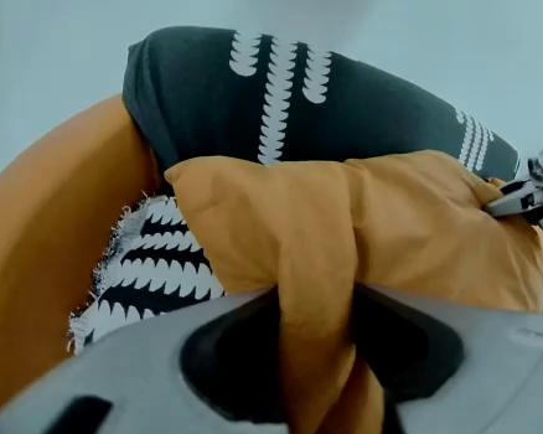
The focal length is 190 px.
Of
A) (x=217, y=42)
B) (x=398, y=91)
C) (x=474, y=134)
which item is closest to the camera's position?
(x=217, y=42)

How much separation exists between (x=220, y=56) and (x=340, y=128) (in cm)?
25.1

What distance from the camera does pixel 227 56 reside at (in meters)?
0.245

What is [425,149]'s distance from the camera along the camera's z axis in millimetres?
351

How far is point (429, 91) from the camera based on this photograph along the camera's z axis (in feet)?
1.048

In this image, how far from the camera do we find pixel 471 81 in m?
0.270

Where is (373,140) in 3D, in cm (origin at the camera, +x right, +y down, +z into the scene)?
(21.1, -16.1, 33.2)

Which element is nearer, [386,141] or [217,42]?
[217,42]

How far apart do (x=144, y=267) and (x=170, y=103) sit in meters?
0.247

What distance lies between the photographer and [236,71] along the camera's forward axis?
25.7 cm

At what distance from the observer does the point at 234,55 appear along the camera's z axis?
24.5cm

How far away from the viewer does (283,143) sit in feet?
1.081

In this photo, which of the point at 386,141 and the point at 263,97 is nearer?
the point at 263,97

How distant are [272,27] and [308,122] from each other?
20.4cm

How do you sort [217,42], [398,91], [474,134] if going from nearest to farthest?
1. [217,42]
2. [398,91]
3. [474,134]

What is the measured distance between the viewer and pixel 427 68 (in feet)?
0.915

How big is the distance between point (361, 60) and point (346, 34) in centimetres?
6.7

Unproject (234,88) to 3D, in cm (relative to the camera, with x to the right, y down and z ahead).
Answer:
(-6.9, -20.7, 27.0)

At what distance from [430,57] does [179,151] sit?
618 millimetres

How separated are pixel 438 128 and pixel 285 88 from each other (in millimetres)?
410

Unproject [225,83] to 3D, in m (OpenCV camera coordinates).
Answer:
(-0.085, -0.213, 0.265)

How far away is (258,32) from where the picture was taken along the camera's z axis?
25.6 cm
